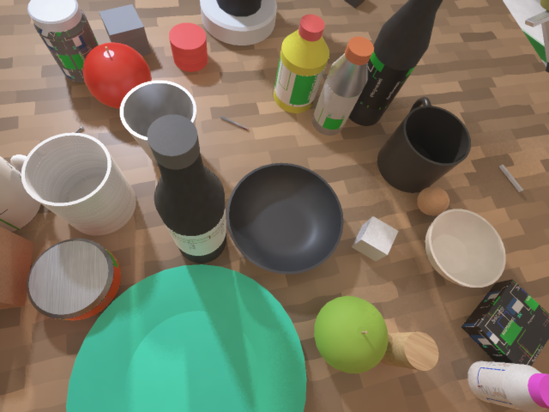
### How far is the mug located at (x=427, y=139) from where the picture was taken?
Options: 48.8 cm | 72.6 cm
48.8 cm

### Pixel (x=447, y=174) or pixel (x=533, y=2): which one is nearer the camera?
Options: pixel (x=533, y=2) | pixel (x=447, y=174)
pixel (x=447, y=174)

### Give me the range from the camera to pixel (x=73, y=392).
Options: 32.9 cm | 55.3 cm
32.9 cm

### what is distance between pixel (x=171, y=271) and the block located at (x=126, y=28)
Options: 34.6 cm | 17.9 cm
34.6 cm

### In this picture, how far from the camera is the bowl located at (x=285, y=218)?
Options: 12.2 cm | 23.1 cm | 43.6 cm
43.6 cm

### From this vantage point, how far off is the block located at (x=126, y=28)?
Options: 87.7 cm | 46.6 cm
46.6 cm

### Where along the depth axis is pixel (x=135, y=190), counting from the camera?
Options: 64.8 cm | 43.0 cm
43.0 cm

### how far between the bowl located at (x=285, y=218) and the mug located at (x=427, y=139)
Options: 24.6 cm | 6.6 cm | 12.7 cm
24.6 cm

